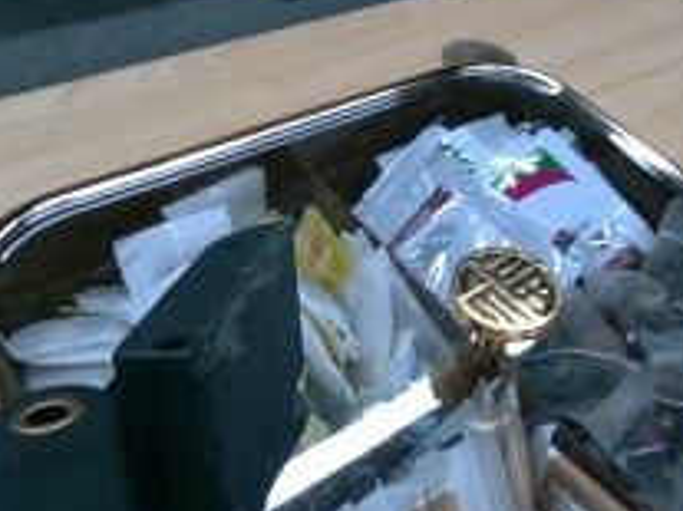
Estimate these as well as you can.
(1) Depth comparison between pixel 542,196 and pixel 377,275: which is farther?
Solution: Pixel 542,196 is further away.
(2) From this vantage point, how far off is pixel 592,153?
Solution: About 12.2 inches.
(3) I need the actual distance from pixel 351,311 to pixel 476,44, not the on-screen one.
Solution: Just about 11.2 inches.
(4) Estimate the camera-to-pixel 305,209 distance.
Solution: I'd estimate 10.9 inches.
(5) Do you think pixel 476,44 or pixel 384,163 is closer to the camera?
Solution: Pixel 384,163, it seems.
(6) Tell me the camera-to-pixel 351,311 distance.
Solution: Somewhere near 9.7 inches.
